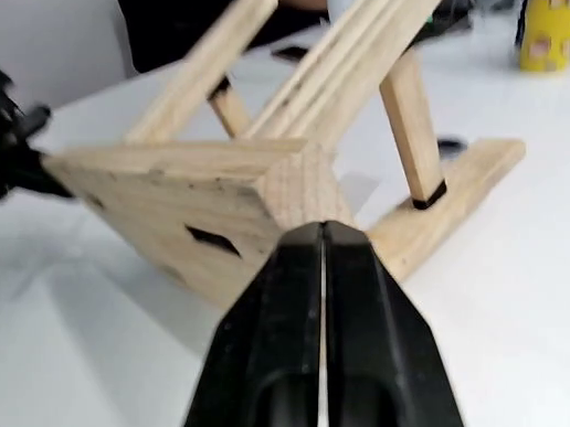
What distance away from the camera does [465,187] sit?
0.889ft

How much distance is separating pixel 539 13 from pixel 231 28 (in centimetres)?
45.8

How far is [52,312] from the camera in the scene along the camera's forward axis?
31.5 centimetres

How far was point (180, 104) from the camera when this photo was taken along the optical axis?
243 millimetres

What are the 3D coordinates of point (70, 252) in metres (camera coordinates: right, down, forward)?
(-0.226, 0.041, 0.375)

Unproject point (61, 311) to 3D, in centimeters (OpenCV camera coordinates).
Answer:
(-19.8, 8.8, 31.4)

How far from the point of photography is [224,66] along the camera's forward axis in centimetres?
25.3

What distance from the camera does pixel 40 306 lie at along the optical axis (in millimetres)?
325

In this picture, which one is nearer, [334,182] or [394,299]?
[394,299]

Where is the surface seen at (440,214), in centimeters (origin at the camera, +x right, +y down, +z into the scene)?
(12.1, 0.1, 25.3)

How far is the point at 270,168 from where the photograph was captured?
10.0 centimetres

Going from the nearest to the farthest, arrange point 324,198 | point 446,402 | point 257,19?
point 446,402, point 324,198, point 257,19

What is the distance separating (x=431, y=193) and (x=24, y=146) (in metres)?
0.32

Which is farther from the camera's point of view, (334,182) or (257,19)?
(257,19)

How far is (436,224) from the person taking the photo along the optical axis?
248mm

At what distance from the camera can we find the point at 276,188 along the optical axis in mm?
101

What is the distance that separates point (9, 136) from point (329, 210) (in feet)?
0.91

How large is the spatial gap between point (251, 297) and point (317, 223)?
34mm

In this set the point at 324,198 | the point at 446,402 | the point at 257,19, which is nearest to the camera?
the point at 446,402

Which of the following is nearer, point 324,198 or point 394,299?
point 394,299

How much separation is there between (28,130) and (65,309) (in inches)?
6.07

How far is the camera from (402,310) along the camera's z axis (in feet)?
0.20

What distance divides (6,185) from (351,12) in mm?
286
